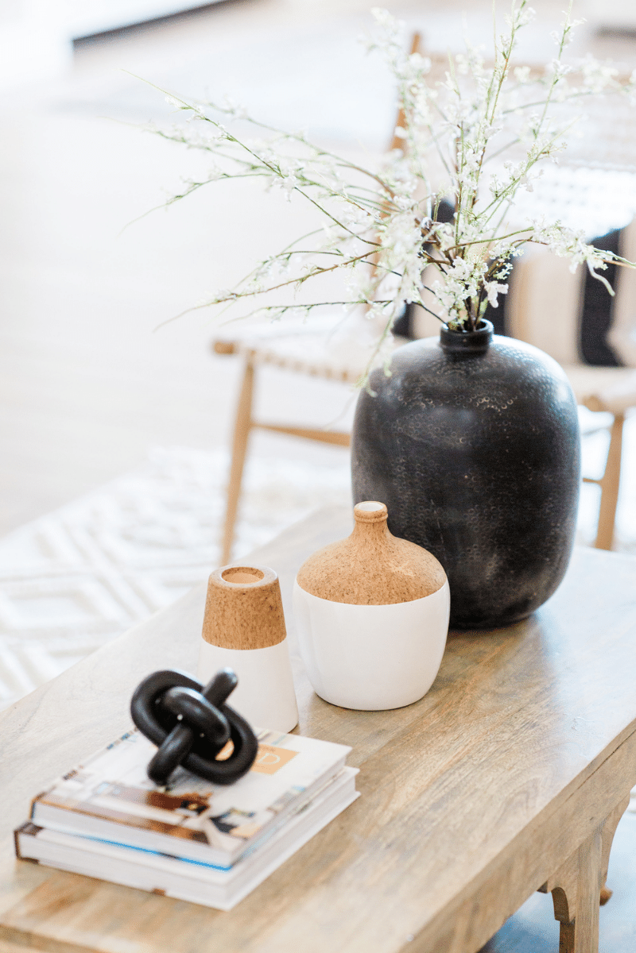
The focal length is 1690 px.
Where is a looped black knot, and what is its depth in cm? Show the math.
Position in the image: (192, 726)
Opposite edges: (139, 683), (248, 770)
Span in pixels = √((248 - 139)² + (770 - 683)²) = 139 px
Physical span ≈ 11.9 cm
Depth = focal length × physical span / span in pixels = 1690 × 11.9 / 139 = 144.7 cm
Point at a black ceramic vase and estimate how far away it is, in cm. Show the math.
Position in the image: (475, 467)
Opposite edges: (435, 338), (521, 619)
Span in pixels = √((521 - 435)² + (619 - 338)²) = 294 px
Physical span ≈ 30.5 cm
Depth = focal length × physical span / span in pixels = 1690 × 30.5 / 294 = 175.3 cm
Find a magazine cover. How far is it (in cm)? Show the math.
Position in the image: (189, 795)
Opposite edges: (32, 809), (343, 763)
Span in pixels = √((343 - 32)² + (809 - 763)²) = 314 px
Physical span ≈ 27.0 cm
Depth = focal length × physical span / span in pixels = 1690 × 27.0 / 314 = 145.3 cm
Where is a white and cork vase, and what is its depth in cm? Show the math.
Position in the image: (372, 615)
Opposite edges: (370, 501), (372, 709)
Span in pixels = √((372 - 370)² + (709 - 501)²) = 208 px
Physical span ≈ 20.4 cm
Depth = focal length × physical span / span in pixels = 1690 × 20.4 / 208 = 165.8 cm
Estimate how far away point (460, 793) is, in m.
1.55
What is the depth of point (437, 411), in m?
1.74
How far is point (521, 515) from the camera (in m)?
1.76
